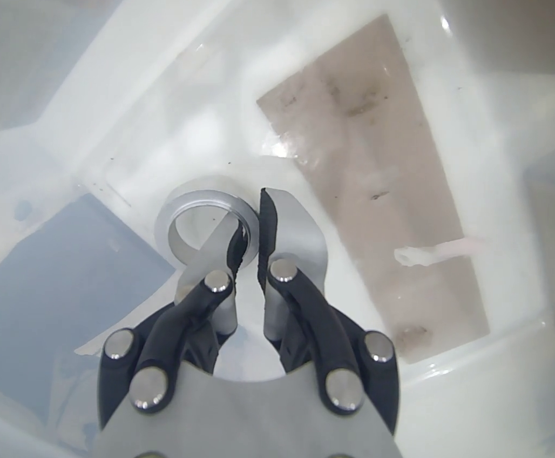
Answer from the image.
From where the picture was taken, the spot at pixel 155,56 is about 10 cm away.
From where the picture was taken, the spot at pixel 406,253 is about 15 cm away.
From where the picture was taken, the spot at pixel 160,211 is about 12 cm away.
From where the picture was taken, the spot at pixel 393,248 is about 15 cm away.
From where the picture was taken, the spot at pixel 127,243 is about 14 cm away.
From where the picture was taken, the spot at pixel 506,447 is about 32 cm away.
